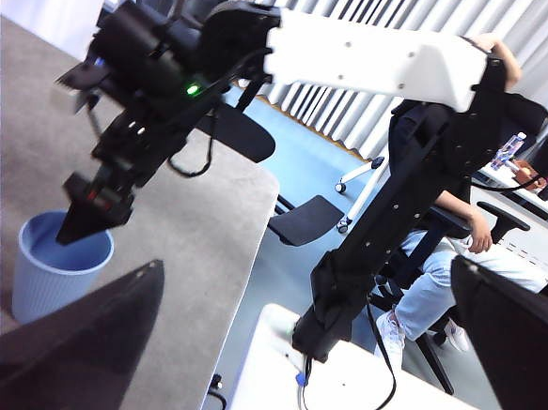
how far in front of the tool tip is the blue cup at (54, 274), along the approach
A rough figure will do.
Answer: 0.22 m
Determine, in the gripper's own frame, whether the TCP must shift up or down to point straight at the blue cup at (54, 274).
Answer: down
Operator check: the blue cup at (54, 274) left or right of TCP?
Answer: left
